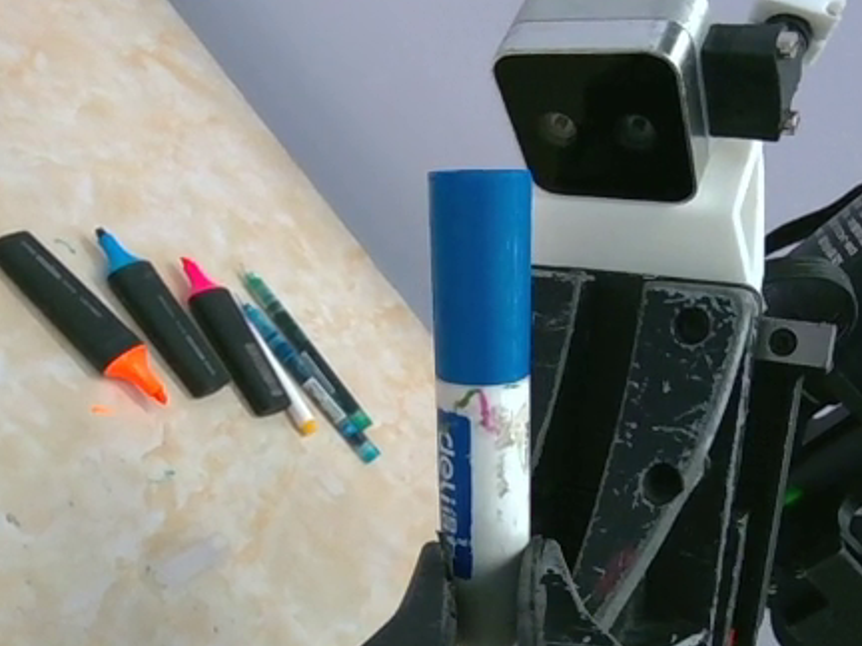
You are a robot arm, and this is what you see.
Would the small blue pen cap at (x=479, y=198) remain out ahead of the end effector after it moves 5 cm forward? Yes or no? No
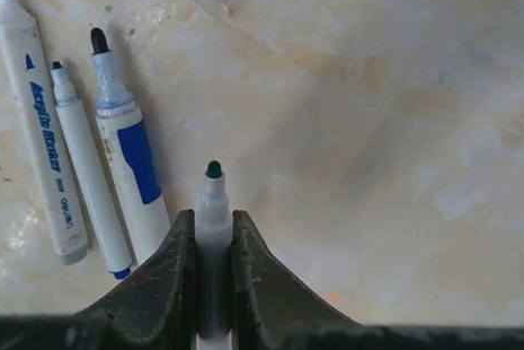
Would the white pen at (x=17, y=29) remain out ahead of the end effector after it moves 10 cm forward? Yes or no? No
